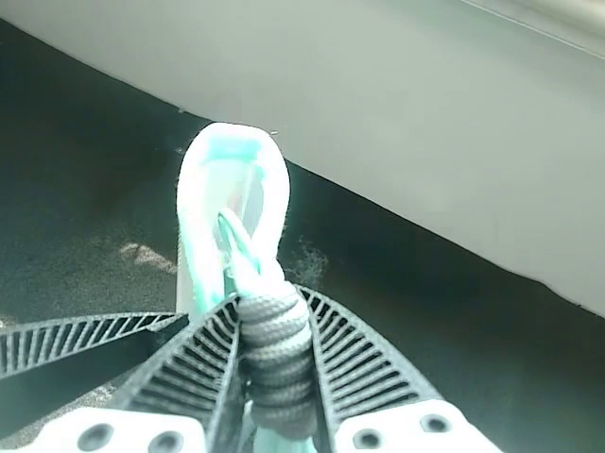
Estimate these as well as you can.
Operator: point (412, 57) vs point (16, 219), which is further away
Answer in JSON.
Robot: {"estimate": "point (16, 219)"}
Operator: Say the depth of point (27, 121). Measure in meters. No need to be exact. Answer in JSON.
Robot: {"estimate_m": 0.46}
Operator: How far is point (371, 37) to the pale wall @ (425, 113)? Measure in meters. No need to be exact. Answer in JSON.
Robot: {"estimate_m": 0.08}
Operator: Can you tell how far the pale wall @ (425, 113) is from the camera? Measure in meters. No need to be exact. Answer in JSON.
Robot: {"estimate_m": 0.35}
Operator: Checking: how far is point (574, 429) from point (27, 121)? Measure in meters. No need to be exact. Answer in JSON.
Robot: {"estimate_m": 0.62}
